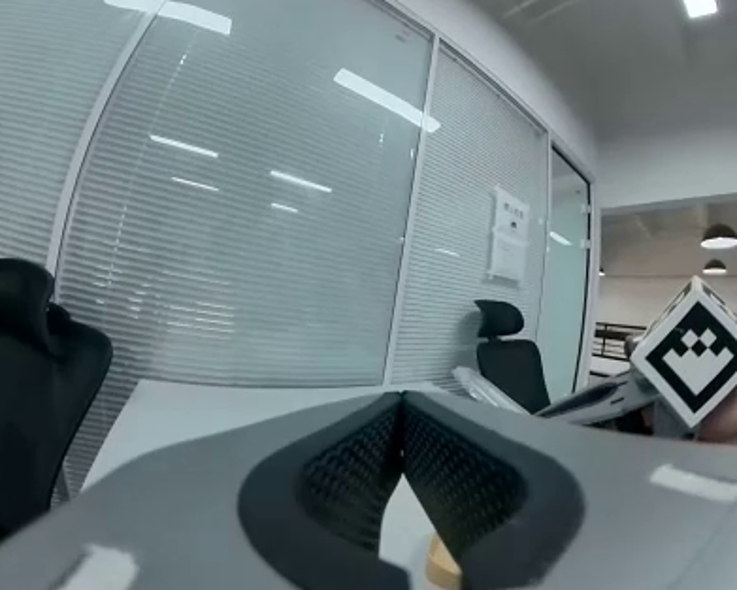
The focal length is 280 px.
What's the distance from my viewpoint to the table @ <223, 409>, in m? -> 0.663 metres
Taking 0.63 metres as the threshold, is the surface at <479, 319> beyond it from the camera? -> yes
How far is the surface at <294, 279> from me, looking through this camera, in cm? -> 89.4 centimetres
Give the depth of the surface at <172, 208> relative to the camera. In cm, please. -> 70.3 centimetres
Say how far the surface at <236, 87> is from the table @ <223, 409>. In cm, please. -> 92.5 centimetres
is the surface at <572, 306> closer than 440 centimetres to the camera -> yes
